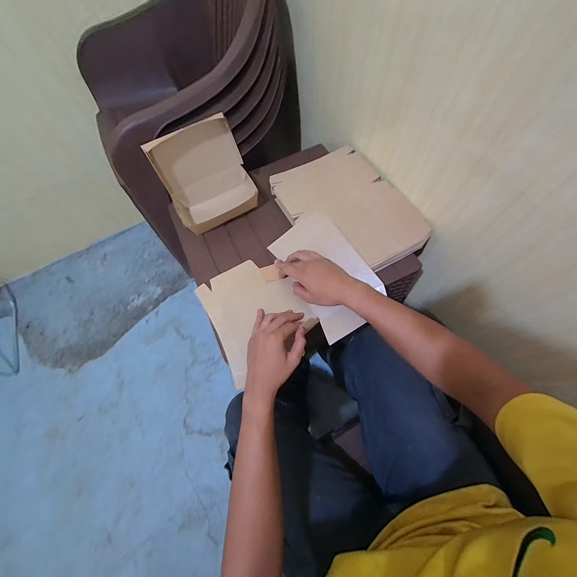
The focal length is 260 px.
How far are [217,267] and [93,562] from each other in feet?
3.606

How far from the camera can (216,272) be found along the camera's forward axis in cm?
55.9

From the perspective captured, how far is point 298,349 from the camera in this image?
1.396ft

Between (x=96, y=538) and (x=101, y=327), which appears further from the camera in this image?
(x=101, y=327)

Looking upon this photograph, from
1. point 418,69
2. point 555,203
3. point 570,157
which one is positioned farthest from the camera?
point 418,69

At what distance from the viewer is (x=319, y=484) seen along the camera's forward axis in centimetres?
45.6

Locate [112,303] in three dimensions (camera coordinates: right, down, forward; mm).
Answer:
(-833, 74, 1221)

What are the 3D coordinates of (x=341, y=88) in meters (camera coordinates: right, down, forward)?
(0.127, -0.476, 0.613)

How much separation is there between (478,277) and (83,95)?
1.337 meters

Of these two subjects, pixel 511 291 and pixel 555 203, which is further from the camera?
pixel 511 291

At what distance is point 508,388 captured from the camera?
31.7 centimetres

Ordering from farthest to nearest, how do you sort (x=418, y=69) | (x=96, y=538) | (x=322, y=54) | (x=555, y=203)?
(x=96, y=538) → (x=322, y=54) → (x=418, y=69) → (x=555, y=203)

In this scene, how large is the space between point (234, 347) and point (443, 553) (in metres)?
0.389

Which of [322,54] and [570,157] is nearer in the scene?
[570,157]

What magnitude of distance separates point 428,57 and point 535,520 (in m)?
0.604

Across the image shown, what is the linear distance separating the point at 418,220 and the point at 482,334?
0.290 meters

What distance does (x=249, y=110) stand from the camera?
2.242ft

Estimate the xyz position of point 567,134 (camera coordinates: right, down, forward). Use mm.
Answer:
(331, -182, 300)

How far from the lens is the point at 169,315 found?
116.3 centimetres

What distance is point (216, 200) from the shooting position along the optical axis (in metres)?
0.655

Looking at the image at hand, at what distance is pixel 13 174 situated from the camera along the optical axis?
1.071 metres

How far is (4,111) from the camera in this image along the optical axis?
917 mm

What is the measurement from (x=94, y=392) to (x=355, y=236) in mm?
1194
